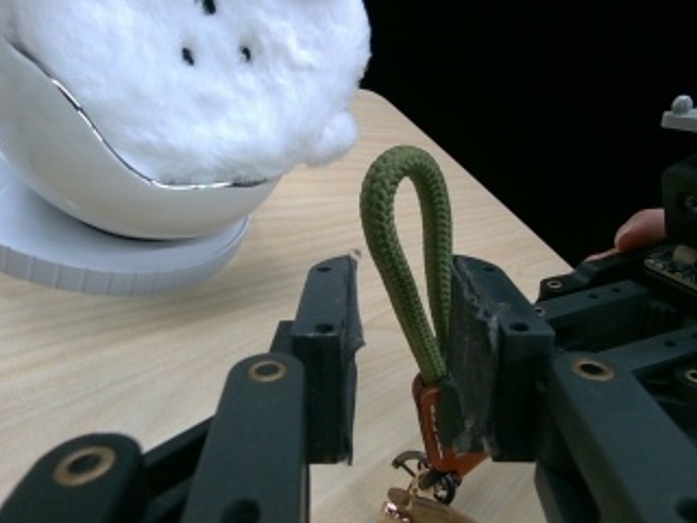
Is the camera closer to the surface at (676, 199) than to the surface at (432, 393)? Answer: No
Looking at this photo, would you say the surface at (406, 286) is nearer to the camera than the surface at (582, 465)? Answer: No
I'd like the distance from the camera to the surface at (42, 188). A rough figure will do. Reply in plain English. Answer: The surface at (42, 188) is at a depth of 20 centimetres.
